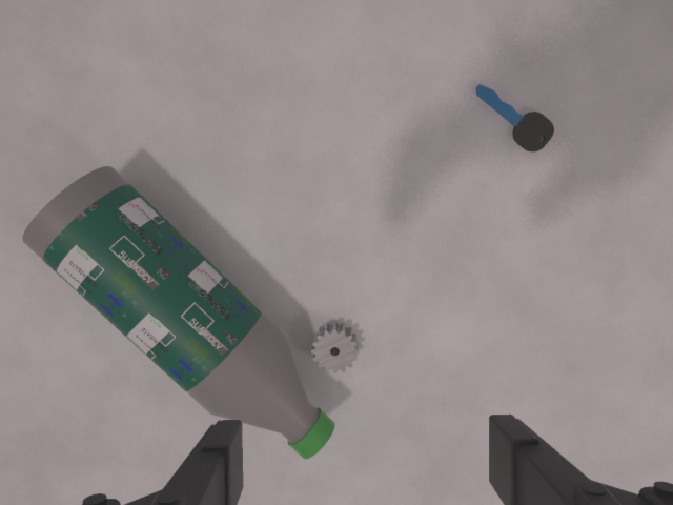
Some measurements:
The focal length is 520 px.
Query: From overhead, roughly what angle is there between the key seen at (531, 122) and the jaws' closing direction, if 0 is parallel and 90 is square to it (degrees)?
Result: roughly 38°
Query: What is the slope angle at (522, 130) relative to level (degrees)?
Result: roughly 1°
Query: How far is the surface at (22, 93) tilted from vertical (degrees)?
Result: roughly 90°
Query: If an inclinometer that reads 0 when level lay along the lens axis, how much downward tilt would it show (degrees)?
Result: roughly 77°
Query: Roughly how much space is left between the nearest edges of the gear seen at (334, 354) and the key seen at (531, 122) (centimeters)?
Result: roughly 16.0 centimeters
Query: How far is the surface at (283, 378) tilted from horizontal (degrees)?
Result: roughly 58°
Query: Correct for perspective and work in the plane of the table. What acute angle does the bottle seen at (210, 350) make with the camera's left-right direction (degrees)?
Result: roughly 46°
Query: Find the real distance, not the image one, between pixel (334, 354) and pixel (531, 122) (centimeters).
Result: roughly 19.2 centimeters
